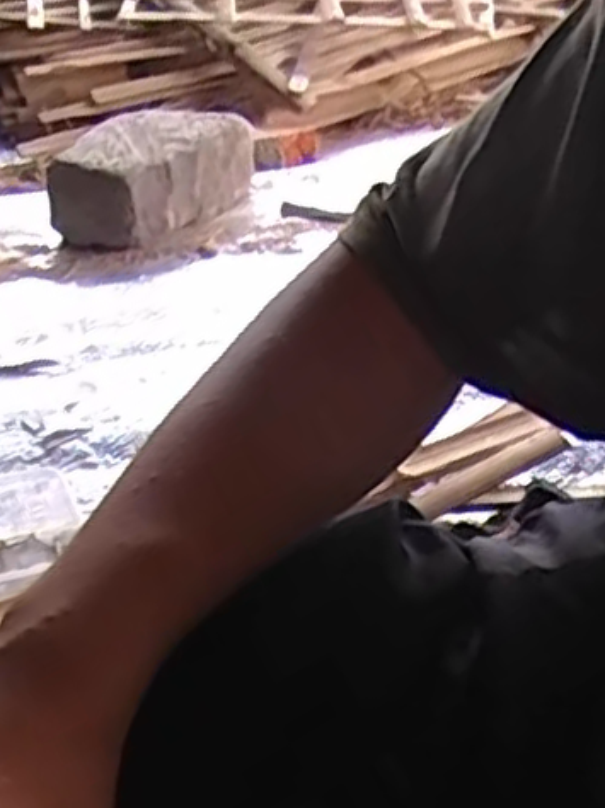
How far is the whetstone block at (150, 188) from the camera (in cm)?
120.4
